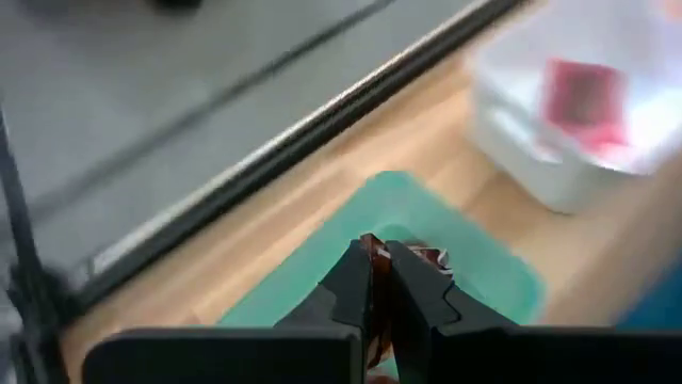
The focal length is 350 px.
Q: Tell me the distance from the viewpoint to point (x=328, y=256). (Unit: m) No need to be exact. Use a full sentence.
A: From the lens, point (x=328, y=256) is about 0.25 m away.
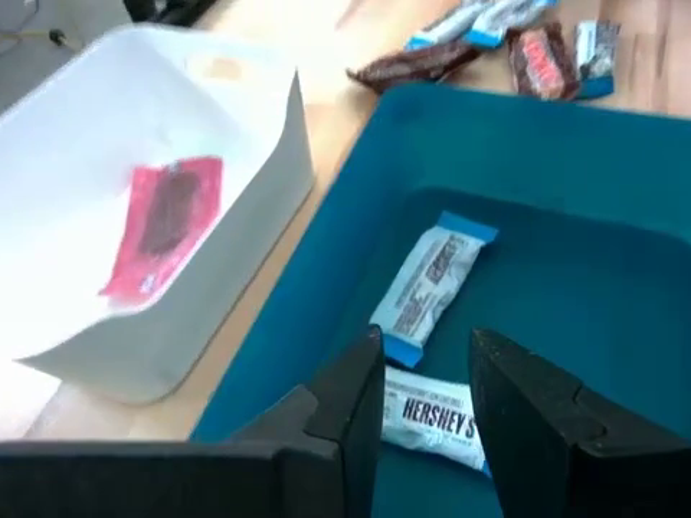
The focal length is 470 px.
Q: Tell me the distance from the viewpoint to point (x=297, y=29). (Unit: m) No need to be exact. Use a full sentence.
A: From the lens, point (x=297, y=29) is about 0.42 m away.
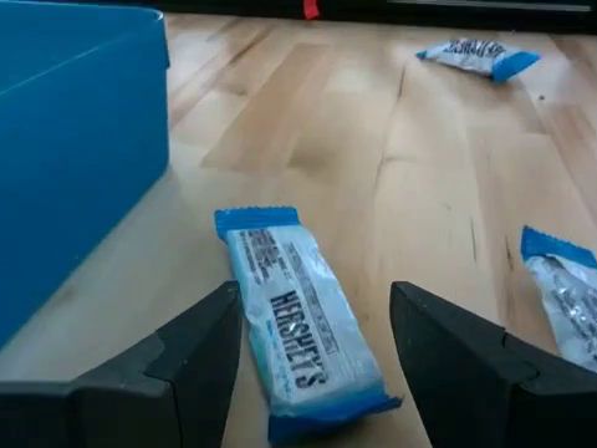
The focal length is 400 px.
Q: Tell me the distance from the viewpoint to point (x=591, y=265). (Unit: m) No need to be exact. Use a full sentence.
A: From the lens, point (x=591, y=265) is about 0.14 m away.
